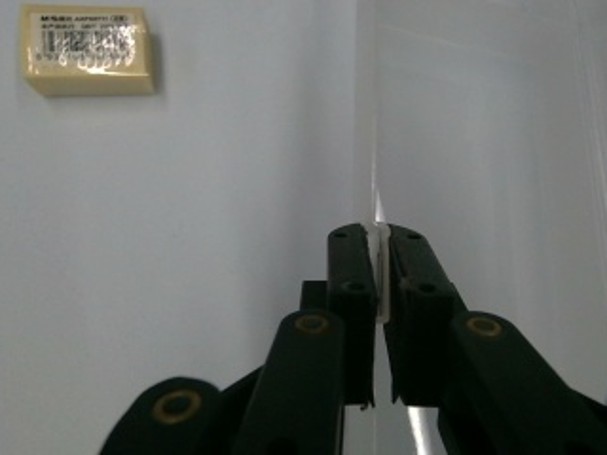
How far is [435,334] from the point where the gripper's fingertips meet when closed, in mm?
44

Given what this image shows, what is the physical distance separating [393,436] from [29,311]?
4.09 inches

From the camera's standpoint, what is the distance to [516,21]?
15.8 cm

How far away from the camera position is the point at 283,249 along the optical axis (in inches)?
5.21

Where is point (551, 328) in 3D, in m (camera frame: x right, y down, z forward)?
(0.080, 0.033, 0.127)

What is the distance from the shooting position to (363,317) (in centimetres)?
7.1

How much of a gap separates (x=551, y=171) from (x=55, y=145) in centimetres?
16.4

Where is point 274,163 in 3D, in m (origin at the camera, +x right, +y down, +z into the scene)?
(-0.009, -0.021, 0.137)

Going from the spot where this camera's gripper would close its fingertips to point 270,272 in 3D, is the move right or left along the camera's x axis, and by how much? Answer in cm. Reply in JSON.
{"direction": "left", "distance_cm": 2.7}

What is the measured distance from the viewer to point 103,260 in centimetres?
12.5

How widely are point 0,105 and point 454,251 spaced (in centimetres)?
14.5

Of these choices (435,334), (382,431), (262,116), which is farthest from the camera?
(262,116)

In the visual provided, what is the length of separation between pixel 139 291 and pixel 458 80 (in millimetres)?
129

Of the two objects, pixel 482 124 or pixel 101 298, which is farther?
pixel 482 124

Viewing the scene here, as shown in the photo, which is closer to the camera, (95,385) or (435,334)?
(435,334)

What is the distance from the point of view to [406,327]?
0.07 metres

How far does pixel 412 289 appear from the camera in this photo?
71 millimetres

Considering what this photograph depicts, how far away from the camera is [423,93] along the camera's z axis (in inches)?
5.58

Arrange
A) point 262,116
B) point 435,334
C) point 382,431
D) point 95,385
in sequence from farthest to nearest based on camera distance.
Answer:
1. point 262,116
2. point 95,385
3. point 382,431
4. point 435,334

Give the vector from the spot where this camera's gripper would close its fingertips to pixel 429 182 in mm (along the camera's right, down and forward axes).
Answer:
(25, -21, 22)

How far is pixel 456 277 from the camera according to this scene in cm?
12.6

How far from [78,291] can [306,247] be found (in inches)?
2.65

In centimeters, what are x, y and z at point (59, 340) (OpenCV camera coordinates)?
(-6.8, 3.2, 12.0)

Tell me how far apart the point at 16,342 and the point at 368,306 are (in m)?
0.10

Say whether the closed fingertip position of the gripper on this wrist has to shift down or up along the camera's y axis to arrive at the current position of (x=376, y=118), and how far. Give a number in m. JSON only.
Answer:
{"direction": "up", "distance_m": 0.043}

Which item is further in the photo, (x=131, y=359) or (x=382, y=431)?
(x=131, y=359)

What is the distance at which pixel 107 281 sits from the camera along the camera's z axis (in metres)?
0.12
